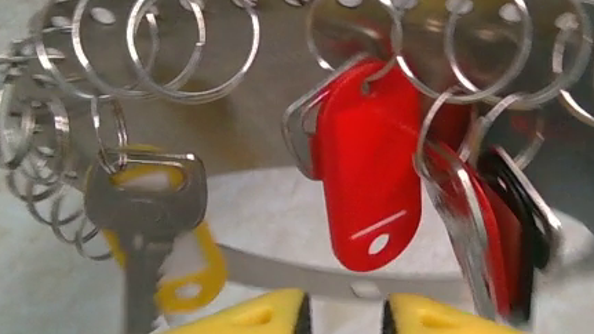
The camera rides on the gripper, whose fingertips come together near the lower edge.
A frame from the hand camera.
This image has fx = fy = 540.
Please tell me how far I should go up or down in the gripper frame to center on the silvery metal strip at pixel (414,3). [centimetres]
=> The gripper should go 4.9 centimetres up.
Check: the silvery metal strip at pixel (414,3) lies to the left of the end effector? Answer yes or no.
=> no
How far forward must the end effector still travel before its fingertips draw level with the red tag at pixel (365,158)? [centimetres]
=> Still 2.4 centimetres.
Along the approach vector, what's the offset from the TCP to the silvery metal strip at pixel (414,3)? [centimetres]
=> About 2.4 centimetres along the axis.
